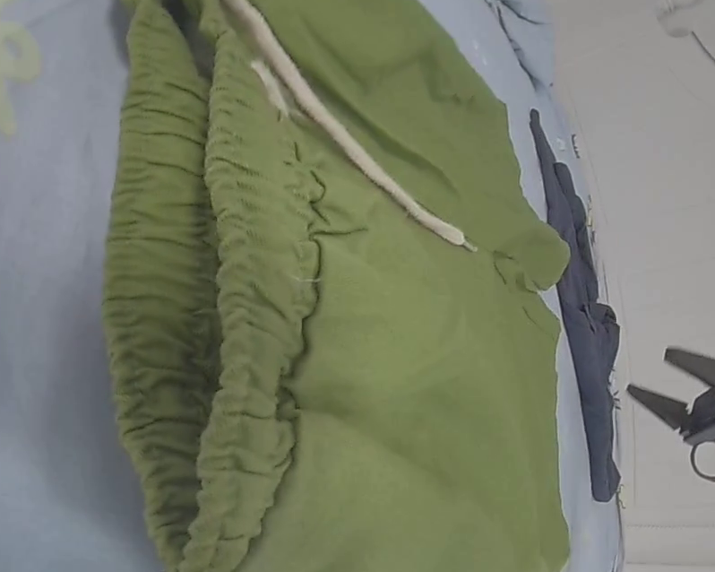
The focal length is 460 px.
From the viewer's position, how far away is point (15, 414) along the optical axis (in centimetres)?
8.4

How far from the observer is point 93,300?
0.11 metres

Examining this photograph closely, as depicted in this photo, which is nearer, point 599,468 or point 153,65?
point 153,65

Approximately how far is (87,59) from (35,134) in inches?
1.44

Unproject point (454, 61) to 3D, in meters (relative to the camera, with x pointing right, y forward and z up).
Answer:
(0.066, 0.288, 0.137)

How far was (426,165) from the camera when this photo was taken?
0.814 feet

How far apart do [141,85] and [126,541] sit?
0.430 feet

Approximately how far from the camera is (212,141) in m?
0.12

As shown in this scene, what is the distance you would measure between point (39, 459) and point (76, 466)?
0.01 metres

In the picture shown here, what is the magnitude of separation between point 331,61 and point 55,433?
180mm

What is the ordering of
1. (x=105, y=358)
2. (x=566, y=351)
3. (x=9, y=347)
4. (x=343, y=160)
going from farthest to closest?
1. (x=566, y=351)
2. (x=343, y=160)
3. (x=105, y=358)
4. (x=9, y=347)

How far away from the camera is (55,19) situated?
117 mm

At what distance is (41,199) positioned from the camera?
10.2cm

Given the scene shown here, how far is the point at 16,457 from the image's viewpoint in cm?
8.1

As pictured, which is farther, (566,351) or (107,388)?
(566,351)

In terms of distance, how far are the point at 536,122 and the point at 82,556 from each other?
867 mm

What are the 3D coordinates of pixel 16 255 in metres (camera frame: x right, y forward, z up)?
(-0.082, 0.093, 0.010)

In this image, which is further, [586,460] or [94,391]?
[586,460]

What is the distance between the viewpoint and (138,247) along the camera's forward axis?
10.5 centimetres

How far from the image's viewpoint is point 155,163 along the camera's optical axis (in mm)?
115

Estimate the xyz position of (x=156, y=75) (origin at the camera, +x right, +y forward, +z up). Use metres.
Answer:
(-0.056, 0.125, 0.065)

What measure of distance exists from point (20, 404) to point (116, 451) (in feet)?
0.10

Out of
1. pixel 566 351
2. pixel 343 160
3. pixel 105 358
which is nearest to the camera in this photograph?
pixel 105 358
